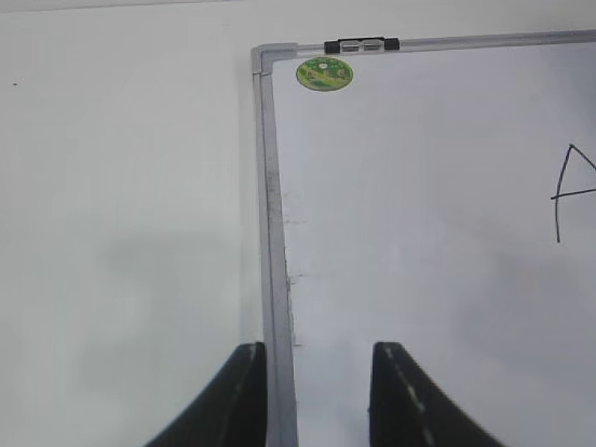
Question: fingertips to the green sticker, forward component along the tool axis only? Report lengths in inches. A rough figure will do. Number only.
Answer: 18

Question: in gripper-cam coordinates, is the green sticker an up move or a down move?
Answer: up

